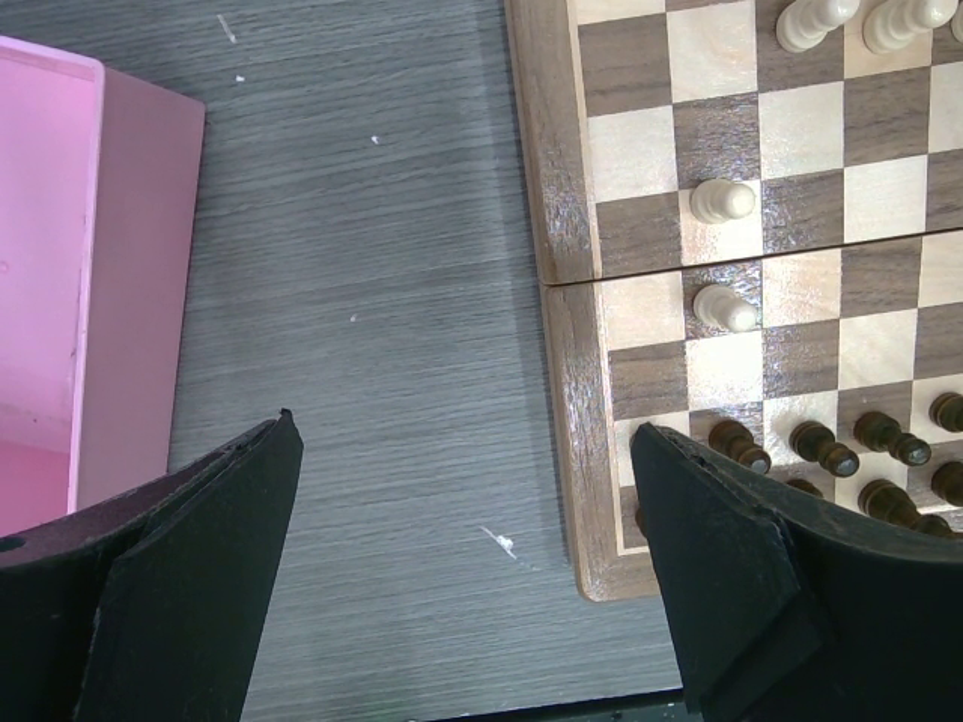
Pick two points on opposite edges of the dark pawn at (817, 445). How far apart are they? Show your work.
True size ≈ 2.7 cm
Opposite edges: (796, 429), (854, 472)
Size in the image = √((854 − 796)² + (472 − 429)²) = 72 px
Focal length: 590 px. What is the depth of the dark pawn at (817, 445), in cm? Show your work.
Distance = focal length × true size ÷ size in the image = 590 × 2.7 ÷ 72 = 22.1 cm
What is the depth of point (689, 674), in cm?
11.4
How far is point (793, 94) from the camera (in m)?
0.207
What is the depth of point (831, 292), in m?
0.225
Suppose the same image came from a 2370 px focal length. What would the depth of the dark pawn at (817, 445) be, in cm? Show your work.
Distance = focal length × true size ÷ size in the image = 2370 × 2.7 ÷ 72 = 88.9 cm
